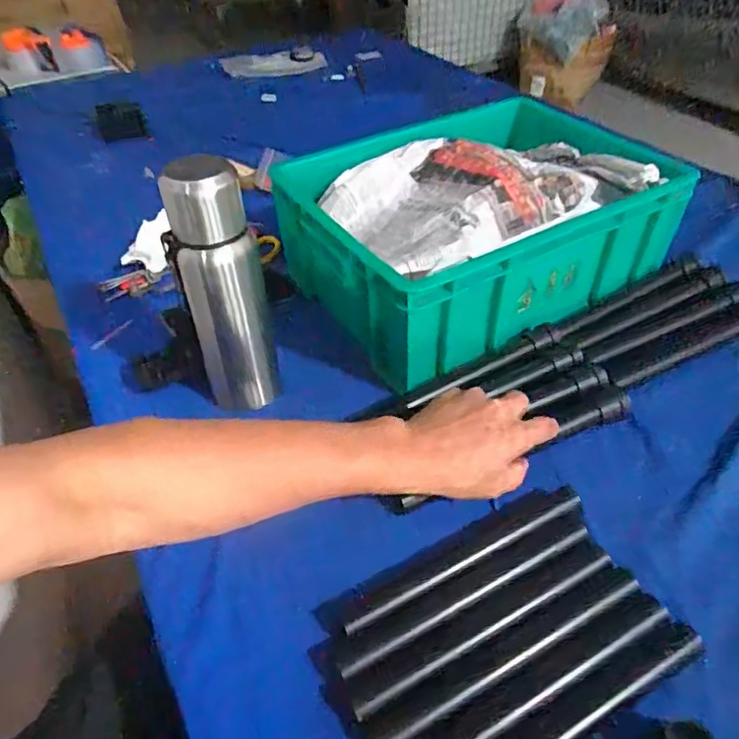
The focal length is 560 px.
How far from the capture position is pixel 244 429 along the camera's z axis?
0.387m

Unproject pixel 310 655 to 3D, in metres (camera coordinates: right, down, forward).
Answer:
(-0.043, 0.211, 0.415)

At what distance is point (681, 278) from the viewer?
2.199ft

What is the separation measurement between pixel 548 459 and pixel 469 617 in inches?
6.71

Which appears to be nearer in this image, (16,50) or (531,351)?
(531,351)

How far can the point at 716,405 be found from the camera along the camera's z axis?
0.549 m

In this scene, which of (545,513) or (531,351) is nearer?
(545,513)

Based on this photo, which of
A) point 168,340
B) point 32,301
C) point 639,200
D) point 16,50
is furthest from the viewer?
point 16,50

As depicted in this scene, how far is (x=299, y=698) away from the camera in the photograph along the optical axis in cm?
39.7

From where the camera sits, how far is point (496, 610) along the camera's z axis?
1.340 ft

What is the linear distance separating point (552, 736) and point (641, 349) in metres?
0.394

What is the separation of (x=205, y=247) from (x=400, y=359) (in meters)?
0.205

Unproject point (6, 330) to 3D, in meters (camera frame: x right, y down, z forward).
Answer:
(-0.762, -0.083, 1.181)

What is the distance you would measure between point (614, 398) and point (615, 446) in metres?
0.054

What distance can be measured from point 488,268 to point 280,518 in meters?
0.290

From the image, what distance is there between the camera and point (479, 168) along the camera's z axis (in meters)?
0.642

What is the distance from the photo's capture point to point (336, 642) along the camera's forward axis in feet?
1.372

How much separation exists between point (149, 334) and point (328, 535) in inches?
13.20

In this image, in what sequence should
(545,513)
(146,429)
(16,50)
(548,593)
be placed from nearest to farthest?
(146,429) < (548,593) < (545,513) < (16,50)

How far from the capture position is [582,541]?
0.445 m

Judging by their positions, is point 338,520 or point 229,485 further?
point 338,520

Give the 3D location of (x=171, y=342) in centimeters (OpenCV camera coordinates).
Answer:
(-22.5, -3.1, 63.8)

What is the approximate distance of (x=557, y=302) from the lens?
0.637 meters
